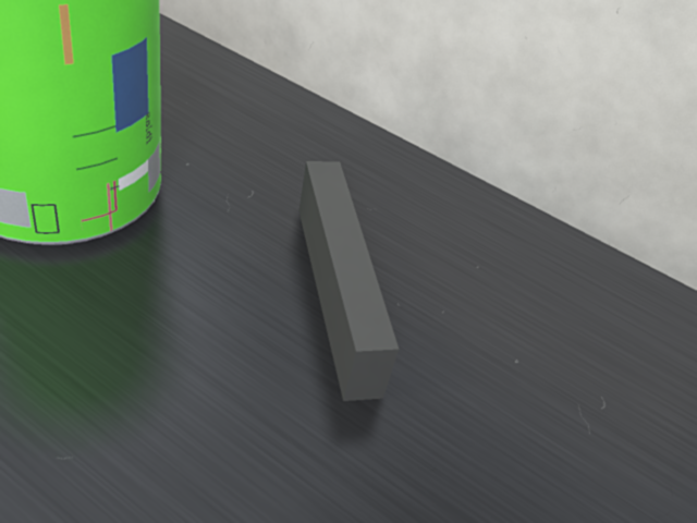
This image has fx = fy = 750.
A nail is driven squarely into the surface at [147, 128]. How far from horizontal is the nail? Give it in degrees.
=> Approximately 0 degrees.
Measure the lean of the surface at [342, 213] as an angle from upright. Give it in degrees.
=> Approximately 90 degrees.
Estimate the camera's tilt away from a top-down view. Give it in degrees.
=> Approximately 48 degrees.
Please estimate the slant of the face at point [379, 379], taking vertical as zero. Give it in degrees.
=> Approximately 0 degrees.
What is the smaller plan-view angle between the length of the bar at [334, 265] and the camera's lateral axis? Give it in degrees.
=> Approximately 79 degrees.
